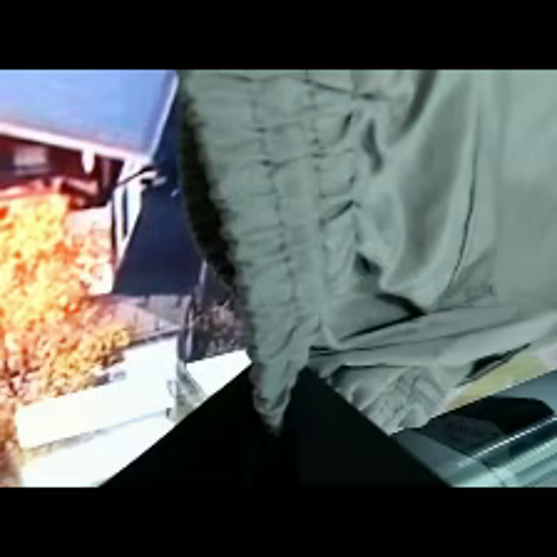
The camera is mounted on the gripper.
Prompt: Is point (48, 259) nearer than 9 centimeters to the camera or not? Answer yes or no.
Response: no

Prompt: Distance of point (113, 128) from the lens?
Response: That's 17.8 centimeters.

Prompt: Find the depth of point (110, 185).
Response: Somewhere near 18.4 centimeters.

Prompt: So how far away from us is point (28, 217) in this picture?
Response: It's about 17.5 centimeters away.

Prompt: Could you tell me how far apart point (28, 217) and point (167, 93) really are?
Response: Straight line: 5.6 centimeters.

